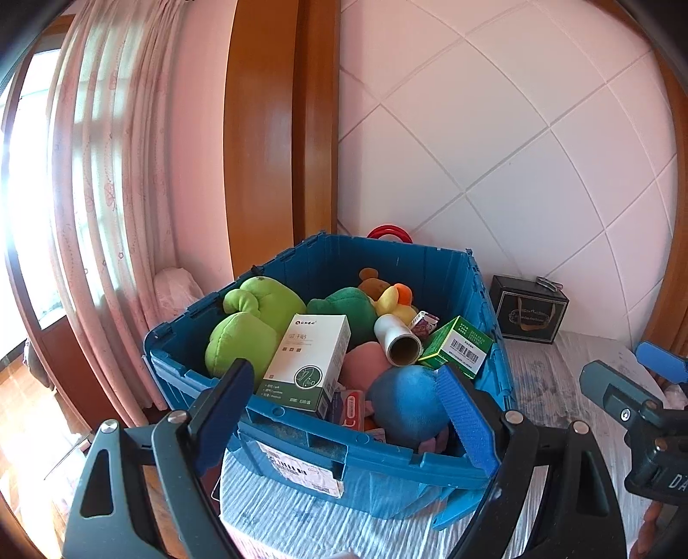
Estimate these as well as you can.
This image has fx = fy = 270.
The camera is separated from the green barcode box near (458, 346) by twenty-five centimetres.
The photo places the pink plush near (361, 366) at a depth of thirty-two centimetres.
Depth comparison of the light green plush near (249, 326) and pixel (276, 70): the farther is pixel (276, 70).
Pixel (397, 84) is at a depth of sixty-four centimetres.
The photo places pixel (444, 335) at a depth of twenty-six centimetres.
Measured from the camera, pixel (254, 301) is thirty-four centimetres away.
Pixel (354, 362) is at a depth of thirty-three centimetres.
The depth of pixel (354, 296) is thirty-nine centimetres.
